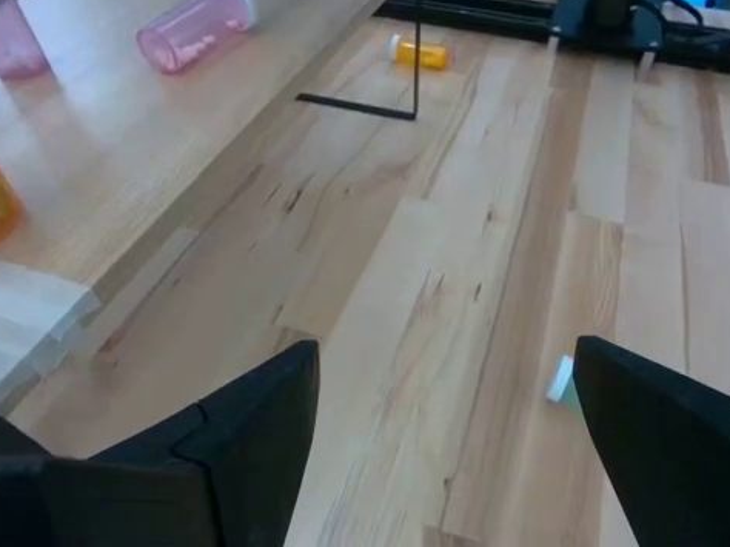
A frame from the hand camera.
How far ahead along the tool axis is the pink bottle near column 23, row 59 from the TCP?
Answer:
The approach depth from the fingertips to the pink bottle near column 23, row 59 is about 15.5 centimeters.
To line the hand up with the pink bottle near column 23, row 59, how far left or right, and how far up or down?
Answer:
You point straight at the pink bottle near column 23, row 59 after moving 18.8 centimeters to the left and 7.1 centimeters up.
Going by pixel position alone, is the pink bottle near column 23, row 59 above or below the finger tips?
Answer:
In the picture, the pink bottle near column 23, row 59 is above the finger tips.
